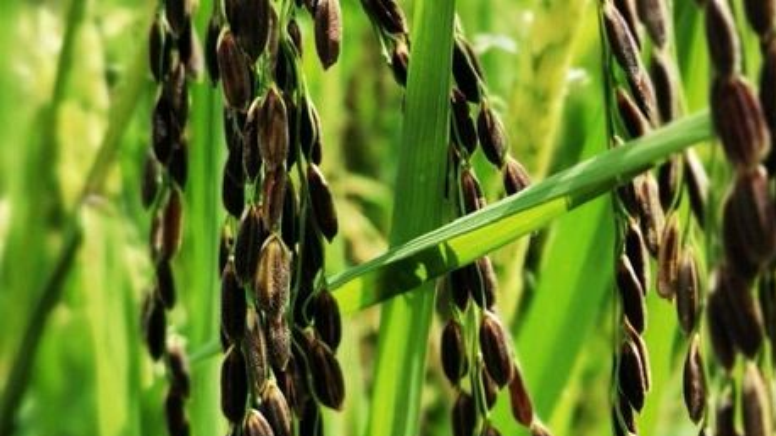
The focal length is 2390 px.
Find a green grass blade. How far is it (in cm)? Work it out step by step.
Location: (509, 218)
Endpoints: (339, 299), (709, 122)
Size in pixels = sqrt((709 - 339)^2 + (299 - 122)^2) = 410 px
Physical size ≈ 3.7 cm
Distance from the camera = focal length * physical size / size in pixels = 2390 * 3.7 / 410 = 21.6 cm
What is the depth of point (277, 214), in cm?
20.6
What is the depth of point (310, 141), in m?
0.209
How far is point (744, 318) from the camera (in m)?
0.180
